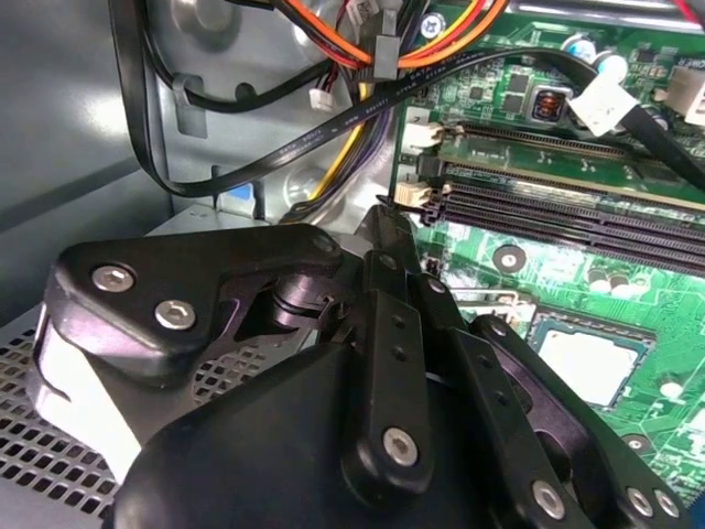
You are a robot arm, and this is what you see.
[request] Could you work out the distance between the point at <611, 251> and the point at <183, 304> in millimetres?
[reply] 138
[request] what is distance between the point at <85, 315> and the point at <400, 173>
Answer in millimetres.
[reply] 116
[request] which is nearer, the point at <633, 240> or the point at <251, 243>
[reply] point at <251, 243>
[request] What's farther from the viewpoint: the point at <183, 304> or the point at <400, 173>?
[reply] point at <400, 173>
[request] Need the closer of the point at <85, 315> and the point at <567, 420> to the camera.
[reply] point at <85, 315>
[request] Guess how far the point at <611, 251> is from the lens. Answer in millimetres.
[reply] 146
